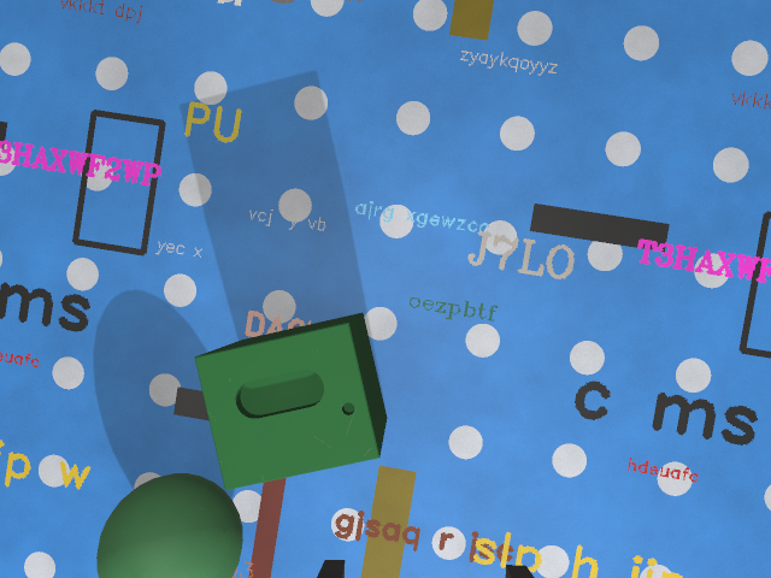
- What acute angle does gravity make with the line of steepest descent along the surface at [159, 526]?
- 52°.
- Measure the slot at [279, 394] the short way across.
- 1.6 cm.
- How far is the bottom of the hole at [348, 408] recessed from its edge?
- 0.5 cm.
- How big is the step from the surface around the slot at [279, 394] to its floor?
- 0.6 cm.
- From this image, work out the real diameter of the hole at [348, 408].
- 0.5 cm.
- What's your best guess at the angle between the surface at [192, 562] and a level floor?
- 37°.
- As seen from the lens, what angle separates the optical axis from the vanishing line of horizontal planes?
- 87°.
